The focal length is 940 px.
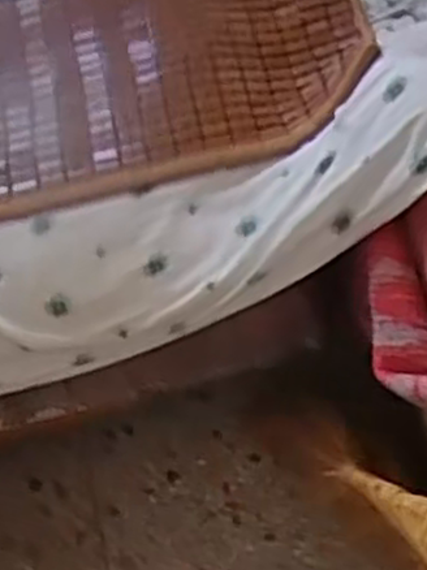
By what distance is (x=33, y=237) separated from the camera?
3.037 ft

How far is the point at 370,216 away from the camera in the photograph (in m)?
0.82

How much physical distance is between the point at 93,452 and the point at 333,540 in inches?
13.28

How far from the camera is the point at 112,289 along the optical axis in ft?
3.00

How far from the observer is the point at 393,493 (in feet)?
2.54

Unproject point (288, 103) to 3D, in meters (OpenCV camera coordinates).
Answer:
(0.078, -0.188, 0.958)

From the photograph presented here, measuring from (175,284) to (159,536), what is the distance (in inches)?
17.32

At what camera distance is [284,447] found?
1.25 m

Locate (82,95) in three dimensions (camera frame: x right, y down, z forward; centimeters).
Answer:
(-13.7, -20.0, 98.6)

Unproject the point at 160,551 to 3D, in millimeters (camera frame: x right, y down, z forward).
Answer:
(-65, 331, 1202)

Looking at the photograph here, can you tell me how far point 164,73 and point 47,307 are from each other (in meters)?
0.28

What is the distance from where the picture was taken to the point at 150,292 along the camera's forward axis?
0.91m

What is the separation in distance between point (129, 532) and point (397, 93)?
683 millimetres

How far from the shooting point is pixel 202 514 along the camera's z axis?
3.980ft

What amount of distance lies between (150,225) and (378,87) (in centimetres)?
25.5

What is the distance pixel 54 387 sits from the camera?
961mm

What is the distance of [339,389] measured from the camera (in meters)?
1.27

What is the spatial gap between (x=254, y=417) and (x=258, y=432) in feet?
0.07
